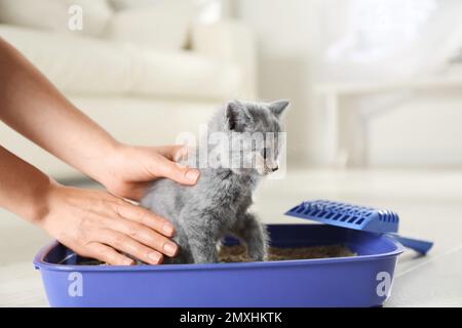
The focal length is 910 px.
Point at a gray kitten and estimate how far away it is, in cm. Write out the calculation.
Position in the image: (223, 187)
Edge pixels: (182, 262), (264, 103)
Size in pixels = √((264 − 182)² + (262 − 103)²) = 179 px
Real size ≈ 20.9 cm
Depth = focal length × real size ÷ size in pixels = 910 × 20.9 ÷ 179 = 106.3 cm
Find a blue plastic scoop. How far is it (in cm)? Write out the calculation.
Position in the image: (357, 219)
Edge pixels: (294, 207), (432, 243)
Size in pixels = √((432 − 294)² + (243 − 207)²) = 143 px
Real size ≈ 18.0 cm
Depth = focal length × real size ÷ size in pixels = 910 × 18.0 ÷ 143 = 114.5 cm
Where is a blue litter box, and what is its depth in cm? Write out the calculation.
Position in the image: (234, 277)
Edge pixels: (46, 286), (394, 268)
Size in pixels = √((394 − 46)² + (286 − 268)²) = 348 px
Real size ≈ 37.3 cm
Depth = focal length × real size ÷ size in pixels = 910 × 37.3 ÷ 348 = 97.5 cm
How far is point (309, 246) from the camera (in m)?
1.294
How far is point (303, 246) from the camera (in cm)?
129.4
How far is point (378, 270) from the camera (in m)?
1.000
